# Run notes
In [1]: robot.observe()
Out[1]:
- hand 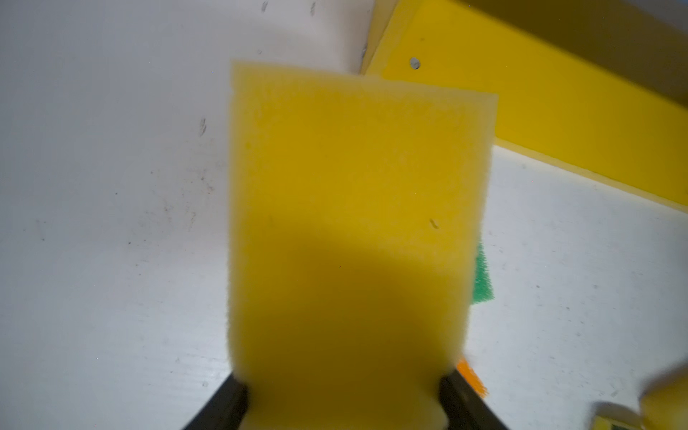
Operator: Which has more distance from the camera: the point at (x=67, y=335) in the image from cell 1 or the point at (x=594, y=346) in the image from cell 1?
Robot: The point at (x=594, y=346) in the image from cell 1
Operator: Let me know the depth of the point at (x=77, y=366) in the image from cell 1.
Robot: 152mm
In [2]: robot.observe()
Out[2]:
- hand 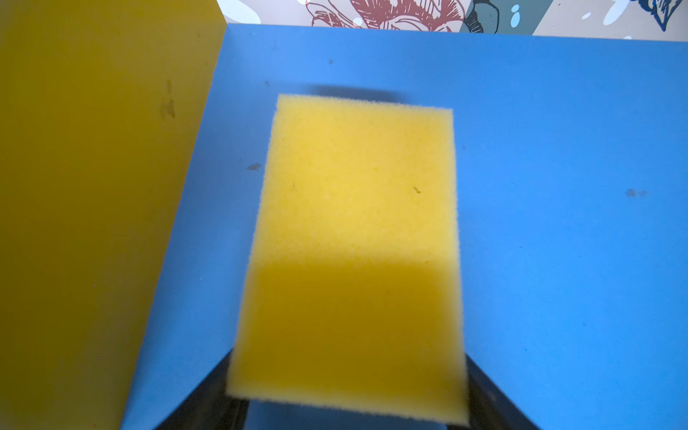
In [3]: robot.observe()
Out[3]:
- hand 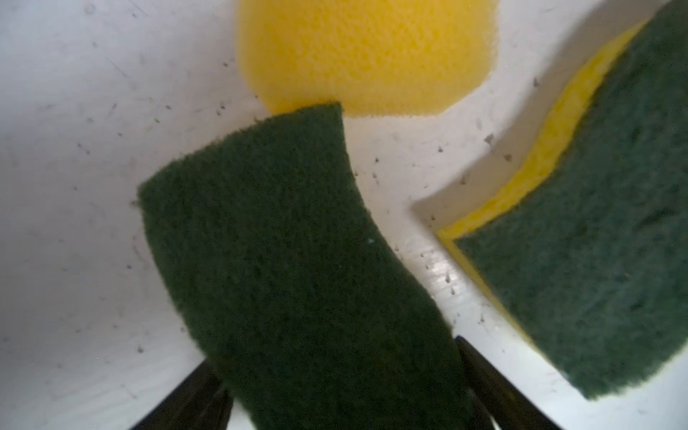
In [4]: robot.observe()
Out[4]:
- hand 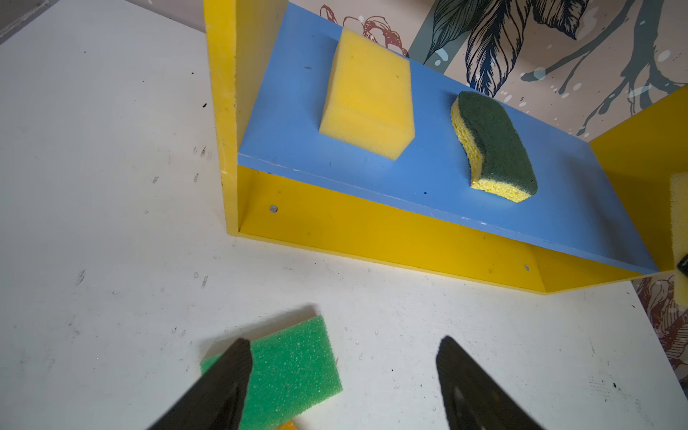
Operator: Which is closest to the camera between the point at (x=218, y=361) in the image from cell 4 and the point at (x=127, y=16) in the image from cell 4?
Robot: The point at (x=218, y=361) in the image from cell 4
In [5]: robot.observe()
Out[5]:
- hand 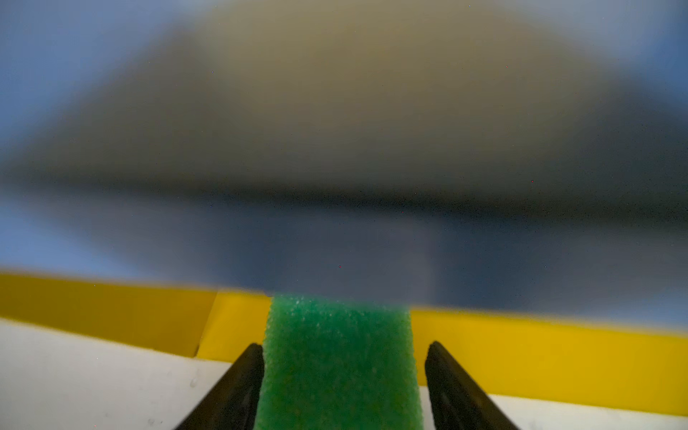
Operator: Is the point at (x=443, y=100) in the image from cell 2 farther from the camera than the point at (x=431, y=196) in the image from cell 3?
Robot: Yes
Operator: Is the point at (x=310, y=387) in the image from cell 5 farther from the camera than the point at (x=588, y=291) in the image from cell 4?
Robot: No
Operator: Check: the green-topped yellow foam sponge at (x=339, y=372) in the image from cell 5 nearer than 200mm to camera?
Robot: Yes
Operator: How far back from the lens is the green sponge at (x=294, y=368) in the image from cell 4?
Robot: 230mm
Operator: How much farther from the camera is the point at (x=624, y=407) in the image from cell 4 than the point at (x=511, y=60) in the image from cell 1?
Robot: 142mm
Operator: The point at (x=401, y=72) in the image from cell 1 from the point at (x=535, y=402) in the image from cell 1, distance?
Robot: 296mm
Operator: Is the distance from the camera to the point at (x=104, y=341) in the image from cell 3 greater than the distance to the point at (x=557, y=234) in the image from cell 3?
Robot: Yes
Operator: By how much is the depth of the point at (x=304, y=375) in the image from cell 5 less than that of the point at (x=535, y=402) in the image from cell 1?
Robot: 137mm
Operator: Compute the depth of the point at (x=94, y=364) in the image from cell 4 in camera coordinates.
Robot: 196mm
